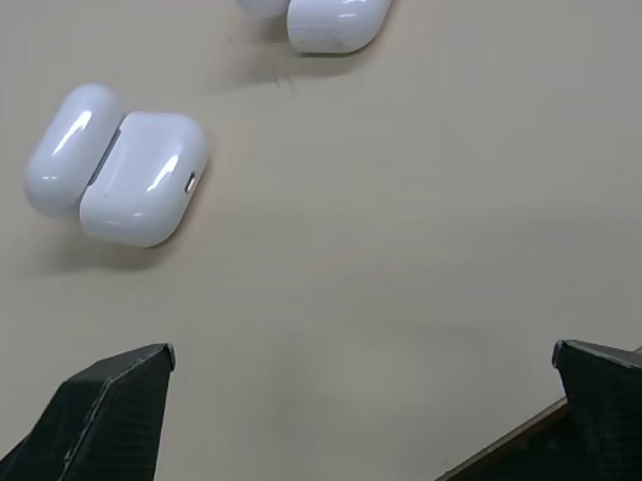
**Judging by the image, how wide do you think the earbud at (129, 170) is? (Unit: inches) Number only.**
2.0

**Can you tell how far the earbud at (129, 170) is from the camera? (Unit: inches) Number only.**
7.2

